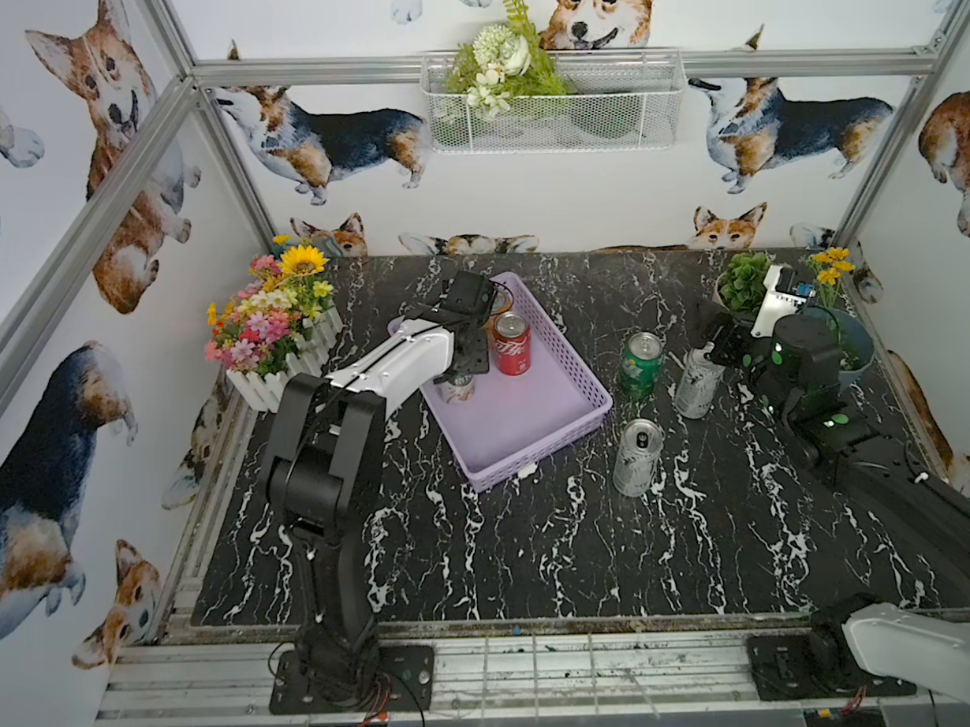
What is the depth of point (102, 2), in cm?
76.7
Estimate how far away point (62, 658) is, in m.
0.692
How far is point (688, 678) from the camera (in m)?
0.756
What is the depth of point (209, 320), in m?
0.924
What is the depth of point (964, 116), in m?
0.924
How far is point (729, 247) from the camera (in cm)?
127.6
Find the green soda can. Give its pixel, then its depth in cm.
(640, 367), 95.6 cm
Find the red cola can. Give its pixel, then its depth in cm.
(512, 329), 97.5 cm
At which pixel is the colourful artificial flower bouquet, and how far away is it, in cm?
(257, 331), 89.3 cm
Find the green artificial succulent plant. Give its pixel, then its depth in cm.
(744, 283), 99.8 cm
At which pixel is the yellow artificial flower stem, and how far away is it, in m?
(829, 264), 0.963 m
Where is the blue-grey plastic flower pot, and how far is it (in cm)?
(857, 346), 98.3 cm
